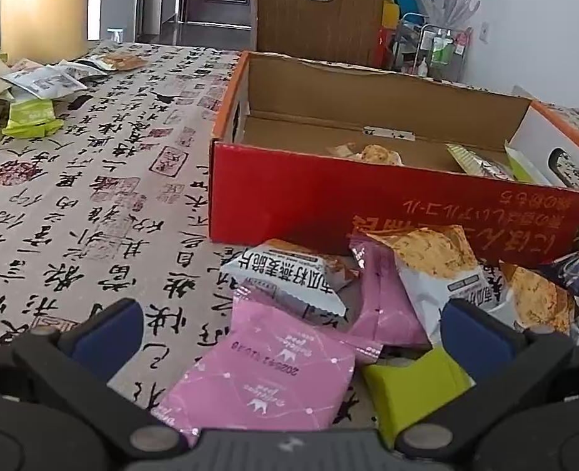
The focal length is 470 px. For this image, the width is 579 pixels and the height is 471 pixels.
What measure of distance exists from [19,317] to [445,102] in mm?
445

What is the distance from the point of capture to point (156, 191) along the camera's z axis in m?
0.340

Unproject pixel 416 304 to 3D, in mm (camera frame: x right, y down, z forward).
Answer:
(64, 36, 231)

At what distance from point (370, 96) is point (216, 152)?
26.2 cm

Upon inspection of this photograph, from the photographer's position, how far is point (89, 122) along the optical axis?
1.400 feet

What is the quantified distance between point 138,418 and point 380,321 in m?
0.181

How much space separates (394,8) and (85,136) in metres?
2.525

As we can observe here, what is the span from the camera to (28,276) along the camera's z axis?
0.803 ft

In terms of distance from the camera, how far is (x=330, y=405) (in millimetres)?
184

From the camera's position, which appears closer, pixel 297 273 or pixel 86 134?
pixel 297 273

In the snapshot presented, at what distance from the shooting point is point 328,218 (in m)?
0.286

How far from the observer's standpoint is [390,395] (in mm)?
191

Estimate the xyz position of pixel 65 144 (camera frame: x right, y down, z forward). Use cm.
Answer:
(-20.3, -7.8, 38.2)

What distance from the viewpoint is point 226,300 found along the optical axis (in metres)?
0.259

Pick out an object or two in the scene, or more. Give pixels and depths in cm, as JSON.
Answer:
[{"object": "bench", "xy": [47, 221], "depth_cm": 28.9}, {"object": "snack packets", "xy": [272, 366], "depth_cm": 19.7}]

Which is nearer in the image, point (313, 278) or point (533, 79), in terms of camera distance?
point (313, 278)

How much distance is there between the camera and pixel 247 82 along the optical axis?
44.0cm

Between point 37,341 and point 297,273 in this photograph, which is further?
point 297,273
